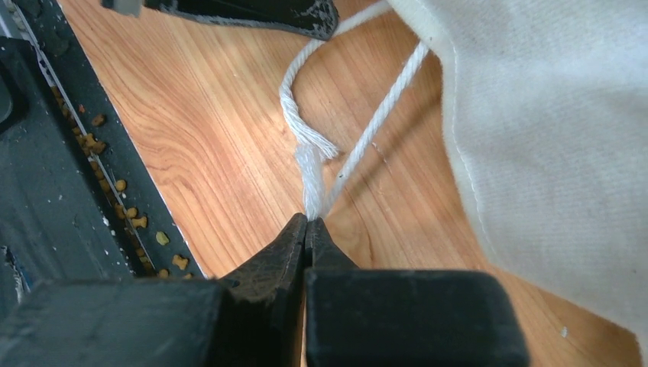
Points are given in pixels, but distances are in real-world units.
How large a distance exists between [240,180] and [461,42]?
126 mm

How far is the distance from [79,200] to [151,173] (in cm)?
5.0

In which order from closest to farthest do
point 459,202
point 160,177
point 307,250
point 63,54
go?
point 307,250 → point 459,202 → point 160,177 → point 63,54

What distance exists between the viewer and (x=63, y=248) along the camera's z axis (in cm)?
19.5

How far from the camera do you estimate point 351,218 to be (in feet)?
0.560

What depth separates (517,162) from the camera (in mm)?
90

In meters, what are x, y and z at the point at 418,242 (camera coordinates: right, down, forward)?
(0.049, 0.031, 0.165)

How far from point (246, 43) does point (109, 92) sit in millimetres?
89

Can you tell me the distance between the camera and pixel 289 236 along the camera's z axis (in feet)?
0.380

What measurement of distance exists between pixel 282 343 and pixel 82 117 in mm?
232

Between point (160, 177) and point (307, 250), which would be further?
point (160, 177)

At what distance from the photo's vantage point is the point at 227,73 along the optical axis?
0.603ft

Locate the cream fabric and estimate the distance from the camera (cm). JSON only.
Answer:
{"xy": [550, 115], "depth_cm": 7.9}

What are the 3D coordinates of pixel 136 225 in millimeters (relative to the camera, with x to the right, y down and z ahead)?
(-118, 28, 208)

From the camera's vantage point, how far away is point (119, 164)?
215 millimetres

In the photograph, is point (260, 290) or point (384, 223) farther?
point (384, 223)

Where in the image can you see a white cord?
[309,164]

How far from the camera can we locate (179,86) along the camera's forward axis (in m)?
0.188

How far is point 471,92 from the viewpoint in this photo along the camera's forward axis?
4.04 inches
